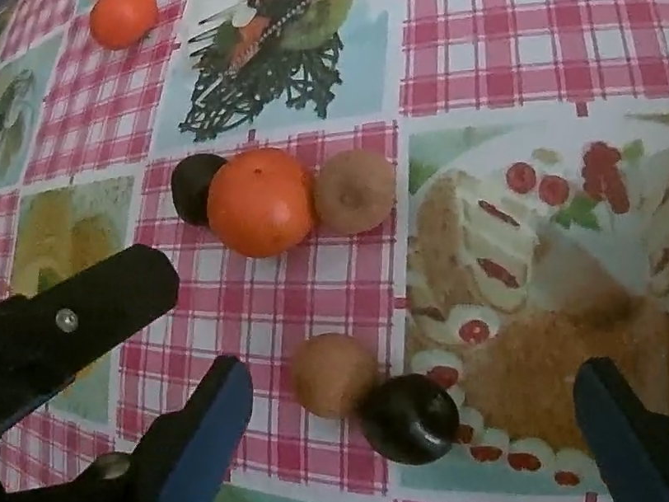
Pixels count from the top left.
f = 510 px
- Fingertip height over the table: 15 mm
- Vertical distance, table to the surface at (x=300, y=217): 17 mm
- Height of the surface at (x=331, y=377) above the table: 21 mm
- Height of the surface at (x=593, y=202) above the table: 0 mm
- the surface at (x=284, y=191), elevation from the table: 23 mm
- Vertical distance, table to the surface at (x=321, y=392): 21 mm
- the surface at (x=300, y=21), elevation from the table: 0 mm
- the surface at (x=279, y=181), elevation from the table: 24 mm
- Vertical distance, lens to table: 144 mm
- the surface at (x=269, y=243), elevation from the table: 19 mm
